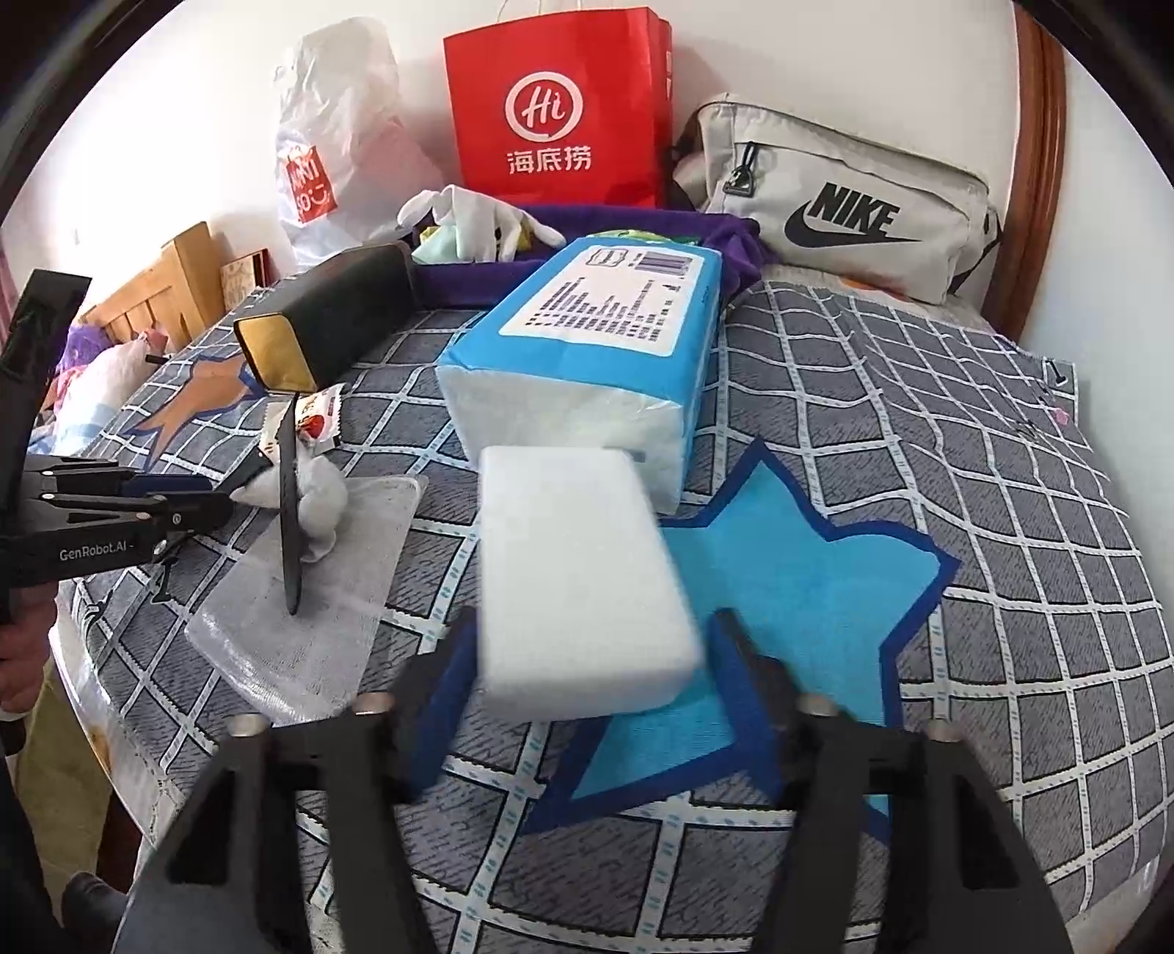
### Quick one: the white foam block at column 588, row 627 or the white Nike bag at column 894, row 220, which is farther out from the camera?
It's the white Nike bag.

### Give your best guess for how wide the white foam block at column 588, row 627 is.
About 4.9 cm.

